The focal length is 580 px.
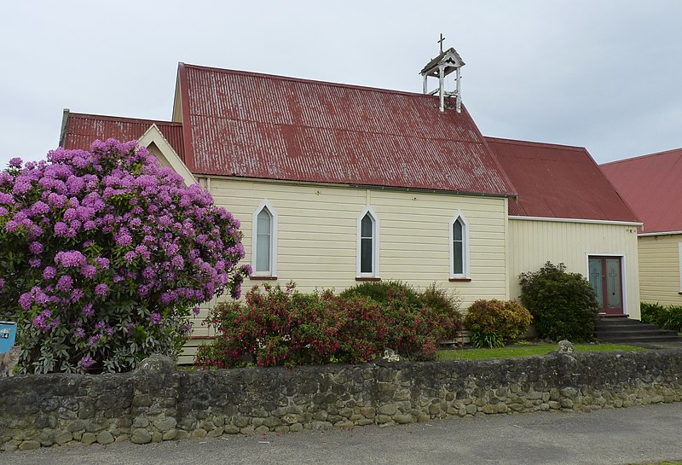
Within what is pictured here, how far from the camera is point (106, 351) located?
31.6 ft

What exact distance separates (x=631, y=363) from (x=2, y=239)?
36.8 feet

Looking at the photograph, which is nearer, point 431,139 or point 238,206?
point 238,206

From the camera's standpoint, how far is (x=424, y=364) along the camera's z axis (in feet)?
32.2

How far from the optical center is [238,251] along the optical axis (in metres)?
11.0

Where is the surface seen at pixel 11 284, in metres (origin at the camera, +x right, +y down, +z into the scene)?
(-5.21, 0.82, 9.20)

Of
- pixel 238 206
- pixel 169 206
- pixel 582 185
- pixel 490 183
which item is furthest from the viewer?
pixel 582 185

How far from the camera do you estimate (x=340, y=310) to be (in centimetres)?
960

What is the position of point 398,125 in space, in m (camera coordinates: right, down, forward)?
(2.04, -3.79, 20.66)

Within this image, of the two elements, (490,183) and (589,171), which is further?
(589,171)

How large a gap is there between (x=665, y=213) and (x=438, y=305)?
13.9m

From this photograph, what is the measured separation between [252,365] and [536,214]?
561 inches

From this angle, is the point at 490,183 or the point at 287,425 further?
the point at 490,183

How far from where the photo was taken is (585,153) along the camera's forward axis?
24.9 meters

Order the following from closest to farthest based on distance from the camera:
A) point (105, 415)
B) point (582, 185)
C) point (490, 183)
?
point (105, 415) < point (490, 183) < point (582, 185)

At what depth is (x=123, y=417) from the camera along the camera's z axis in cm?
823

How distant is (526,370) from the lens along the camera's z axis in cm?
1047

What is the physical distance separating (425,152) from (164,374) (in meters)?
13.6

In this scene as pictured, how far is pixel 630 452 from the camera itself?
8445 millimetres

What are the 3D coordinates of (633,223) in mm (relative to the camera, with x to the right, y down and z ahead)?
(11110, -356, 22062)

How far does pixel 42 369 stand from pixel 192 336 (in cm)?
618

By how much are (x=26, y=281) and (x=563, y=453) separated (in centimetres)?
850

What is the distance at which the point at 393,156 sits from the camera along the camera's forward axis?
1909 centimetres
